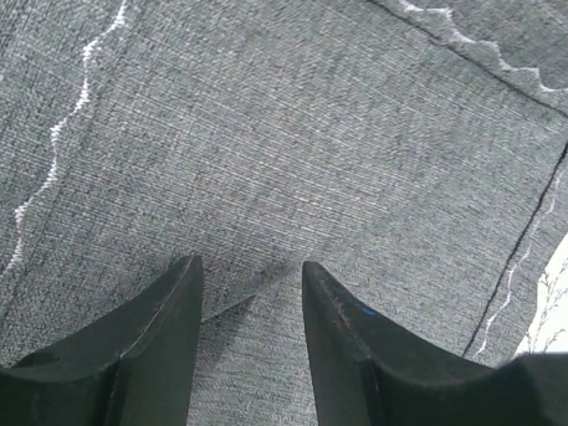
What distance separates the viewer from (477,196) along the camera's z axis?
0.670 ft

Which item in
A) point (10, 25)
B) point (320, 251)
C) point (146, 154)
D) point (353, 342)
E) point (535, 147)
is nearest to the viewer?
point (353, 342)

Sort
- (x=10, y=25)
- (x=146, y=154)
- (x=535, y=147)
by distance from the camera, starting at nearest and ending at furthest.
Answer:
(x=10, y=25)
(x=146, y=154)
(x=535, y=147)

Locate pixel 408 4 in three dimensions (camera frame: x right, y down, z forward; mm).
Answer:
(41, -69, 162)

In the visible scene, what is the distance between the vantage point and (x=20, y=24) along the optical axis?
11.9cm

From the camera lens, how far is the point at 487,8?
167 millimetres

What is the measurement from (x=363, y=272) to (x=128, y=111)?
0.335 ft

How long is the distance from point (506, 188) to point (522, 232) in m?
0.026

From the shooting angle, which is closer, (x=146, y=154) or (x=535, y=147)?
(x=146, y=154)

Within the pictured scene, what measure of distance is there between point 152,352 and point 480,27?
155mm

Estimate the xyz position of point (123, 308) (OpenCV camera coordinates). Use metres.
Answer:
(-0.033, 0.020, 0.100)

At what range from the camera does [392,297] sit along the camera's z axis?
195 millimetres

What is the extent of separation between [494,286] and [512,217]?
3.1 cm

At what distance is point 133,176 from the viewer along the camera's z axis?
14.0cm

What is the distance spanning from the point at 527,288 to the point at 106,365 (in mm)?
214

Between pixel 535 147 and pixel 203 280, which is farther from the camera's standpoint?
pixel 535 147

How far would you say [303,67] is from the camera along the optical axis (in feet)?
0.505

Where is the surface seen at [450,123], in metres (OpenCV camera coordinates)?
(0.062, -0.034, 0.186)

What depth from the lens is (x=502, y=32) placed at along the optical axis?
0.173 m

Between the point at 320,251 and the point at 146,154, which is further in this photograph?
the point at 320,251

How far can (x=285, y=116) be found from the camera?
6.10 inches

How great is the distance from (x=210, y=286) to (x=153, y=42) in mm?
76

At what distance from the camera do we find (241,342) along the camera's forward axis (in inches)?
6.58
